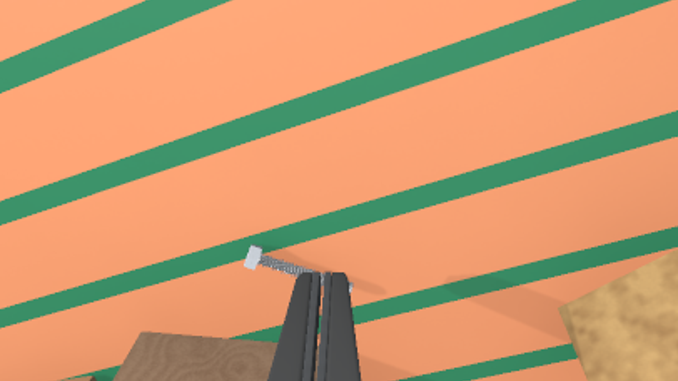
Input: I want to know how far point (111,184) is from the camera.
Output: Approximately 10.9 cm
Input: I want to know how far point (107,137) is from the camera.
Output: Approximately 10.3 cm
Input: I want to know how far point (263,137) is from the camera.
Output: Approximately 10.0 cm
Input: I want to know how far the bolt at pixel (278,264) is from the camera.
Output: Approximately 11.2 cm
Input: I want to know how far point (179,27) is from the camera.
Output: Approximately 9.0 cm
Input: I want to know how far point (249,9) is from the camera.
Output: Approximately 8.7 cm
